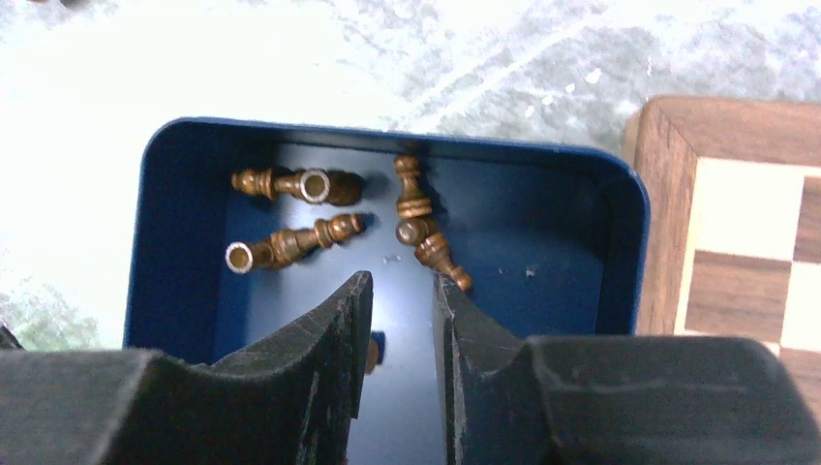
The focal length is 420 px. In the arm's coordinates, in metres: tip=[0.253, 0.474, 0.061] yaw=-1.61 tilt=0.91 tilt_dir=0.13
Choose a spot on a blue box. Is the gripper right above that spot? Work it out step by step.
Blue box: at (542, 212)
Where the gripper would land: (428, 273)
Gap right in the picture ≈ 0.051 m
Gap up in the picture ≈ 0.027 m
Picture right, in the arm's axes = (cos(yaw), sin(yaw)) = (cos(-1.61), sin(-1.61)) = (-0.039, -0.999)
Picture up, in the arm's axes = (-sin(yaw), cos(yaw)) = (0.999, -0.039)
Move = gap right · picture right + gap up · picture up = 0.051 · (-0.039, -0.999) + 0.027 · (0.999, -0.039) = (0.025, -0.052) m
Target = tip + move = (0.253, 0.474) + (0.025, -0.052) = (0.278, 0.422) m
Length of the move = √(0.025² + (-0.052)²) = 0.058 m
Lined up (within 0.02 m)? 0.058 ≥ 0.02, so no
